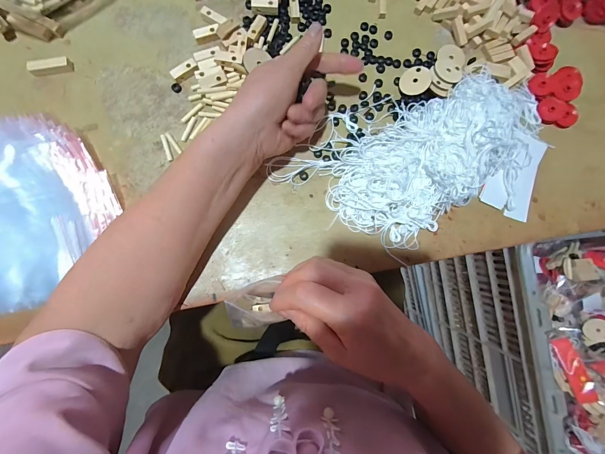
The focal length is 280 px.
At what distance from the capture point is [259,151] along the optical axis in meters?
0.257

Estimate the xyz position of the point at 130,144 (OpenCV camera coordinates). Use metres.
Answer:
(-0.189, -0.091, 0.310)

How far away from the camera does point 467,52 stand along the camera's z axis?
1.128ft

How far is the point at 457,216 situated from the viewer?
12.70 inches

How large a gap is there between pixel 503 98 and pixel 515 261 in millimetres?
251

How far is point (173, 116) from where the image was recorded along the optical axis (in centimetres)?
31.6

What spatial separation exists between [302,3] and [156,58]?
18.3 cm

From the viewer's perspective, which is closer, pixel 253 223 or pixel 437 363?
pixel 437 363

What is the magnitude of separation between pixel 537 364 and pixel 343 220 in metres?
0.370

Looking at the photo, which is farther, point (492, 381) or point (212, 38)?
point (492, 381)

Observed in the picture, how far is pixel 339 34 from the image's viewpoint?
33.7 centimetres

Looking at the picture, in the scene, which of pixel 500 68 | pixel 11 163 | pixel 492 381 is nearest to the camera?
pixel 11 163

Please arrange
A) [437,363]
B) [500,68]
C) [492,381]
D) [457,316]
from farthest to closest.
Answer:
[457,316], [492,381], [500,68], [437,363]

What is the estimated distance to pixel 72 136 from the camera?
292mm

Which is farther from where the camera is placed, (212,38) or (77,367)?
(212,38)

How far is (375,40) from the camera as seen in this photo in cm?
33.8

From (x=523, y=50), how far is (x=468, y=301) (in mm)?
436

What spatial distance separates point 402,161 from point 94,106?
340mm

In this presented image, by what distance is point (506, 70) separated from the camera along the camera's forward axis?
33.6cm

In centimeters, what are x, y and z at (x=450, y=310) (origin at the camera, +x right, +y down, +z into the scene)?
(33.6, 19.0, 63.7)

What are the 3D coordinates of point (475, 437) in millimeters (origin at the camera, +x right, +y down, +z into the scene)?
(167, 202, 270)

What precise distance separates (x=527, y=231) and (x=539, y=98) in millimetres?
161

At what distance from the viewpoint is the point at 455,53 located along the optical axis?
13.45 inches
